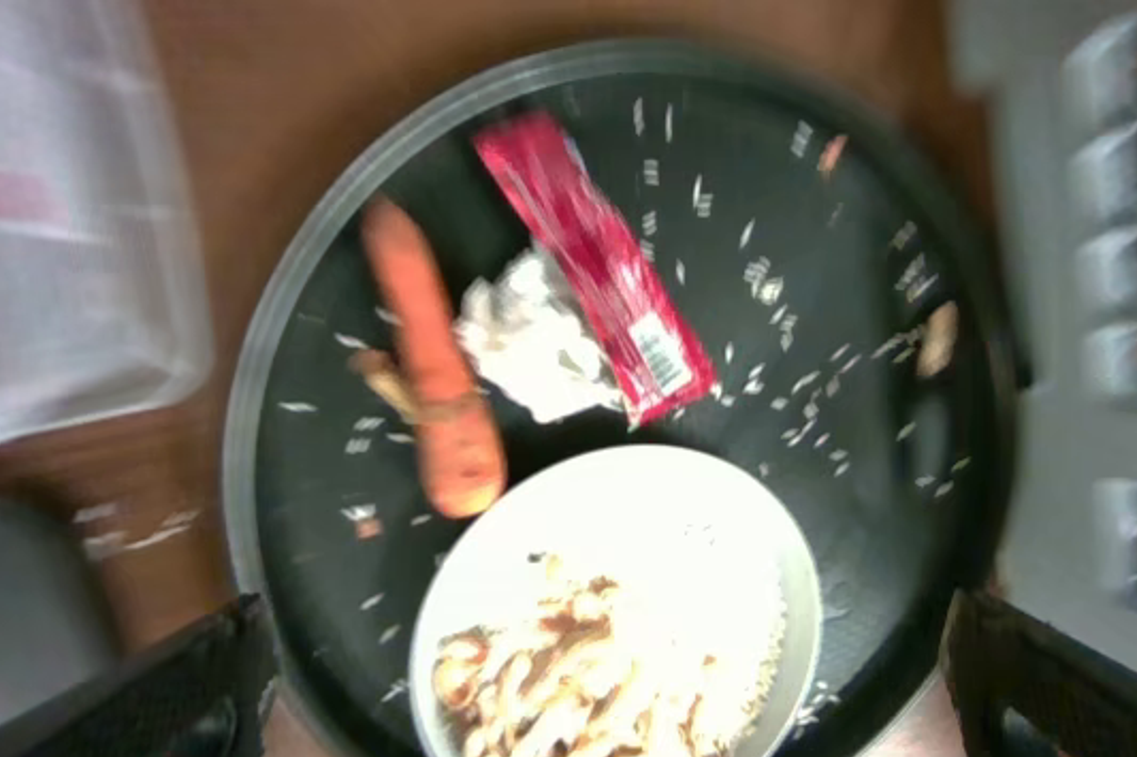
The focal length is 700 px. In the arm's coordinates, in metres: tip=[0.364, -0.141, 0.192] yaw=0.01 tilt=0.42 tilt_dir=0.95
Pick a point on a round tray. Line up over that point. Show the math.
Round tray: at (892, 478)
Spot straight below the gripper: (493, 412)
Error right in the image ≈ 0.203 m
Error up in the image ≈ -0.044 m
Image right, in the arm's axes = (cos(yaw), sin(yaw)) = (cos(0.01), sin(0.01)) = (1.000, 0.010)
Image up, in the arm's axes = (-sin(yaw), cos(yaw)) = (-0.010, 1.000)
Move = error right * image right + error up * image up = 0.203 * (1.000, 0.010) + (-0.044) * (-0.010, 1.000) = (0.203, -0.042) m
New position = tip + move = (0.364, -0.141) + (0.203, -0.042) = (0.567, -0.183) m
Length of the move = sqrt(0.203^2 + (-0.042)^2) = 0.207 m
Already lined up (within 0.02 m)? 0.207 >= 0.02, so no
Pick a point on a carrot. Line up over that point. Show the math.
Carrot: at (455, 425)
Spot straight below the gripper: (493, 412)
Error right in the image ≈ -0.016 m
Error up in the image ≈ -0.004 m
Image right, in the arm's axes = (cos(yaw), sin(yaw)) = (cos(0.01), sin(0.01)) = (1.000, 0.010)
Image up, in the arm's axes = (-sin(yaw), cos(yaw)) = (-0.010, 1.000)
Move = error right * image right + error up * image up = -0.016 * (1.000, 0.010) + (-0.004) * (-0.010, 1.000) = (-0.016, -0.004) m
New position = tip + move = (0.364, -0.141) + (-0.016, -0.004) = (0.348, -0.145) m
Length of the move = sqrt((-0.016)^2 + (-0.004)^2) = 0.016 m
Already lined up (within 0.02 m)? 0.016 < 0.02, so yes
